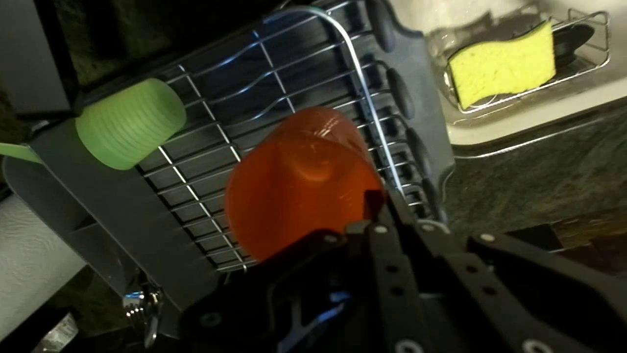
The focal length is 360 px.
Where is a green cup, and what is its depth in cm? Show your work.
Position in the image: (130, 123)
Opposite edges: (89, 152), (173, 90)
Span in pixels = √((173 − 89)² + (152 − 90)²) = 104 px
Actual span ≈ 10.3 cm
Depth = focal length × actual span / span in pixels = 360 × 10.3 / 104 = 35.7 cm
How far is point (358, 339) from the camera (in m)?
0.081
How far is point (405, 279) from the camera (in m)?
0.093
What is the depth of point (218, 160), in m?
0.452
